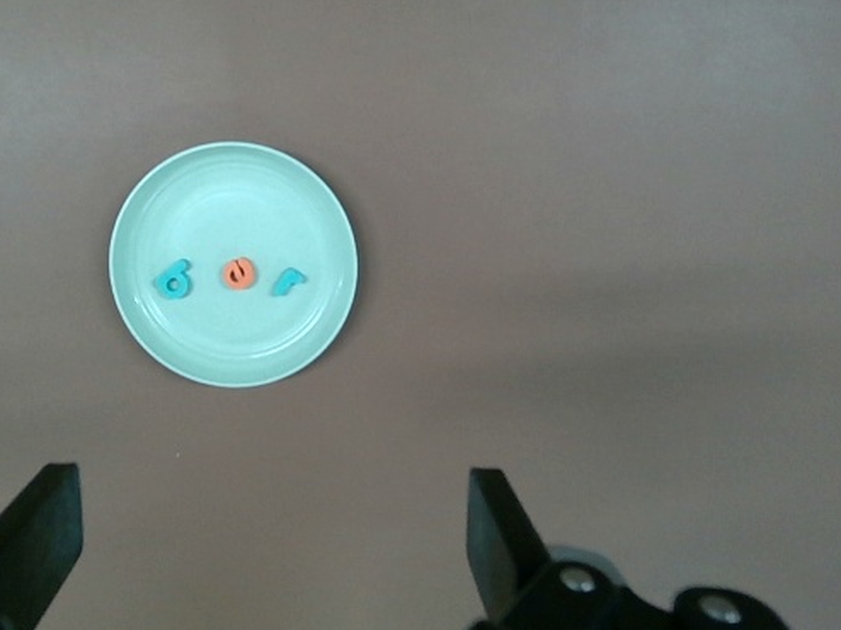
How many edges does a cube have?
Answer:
12 edges
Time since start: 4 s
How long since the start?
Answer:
4 seconds
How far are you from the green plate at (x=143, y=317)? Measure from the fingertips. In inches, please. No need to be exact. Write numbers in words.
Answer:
sixteen inches
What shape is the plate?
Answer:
Round
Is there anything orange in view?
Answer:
Yes, there is a small orange piece.
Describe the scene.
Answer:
A light turquoise dish sits on a plain brownish surface with three small letter-shaped pieces on it, two blue and one orange. Dark gripper fingers reach in from the bottom of the view, and the rest of the surface is mostly empty.
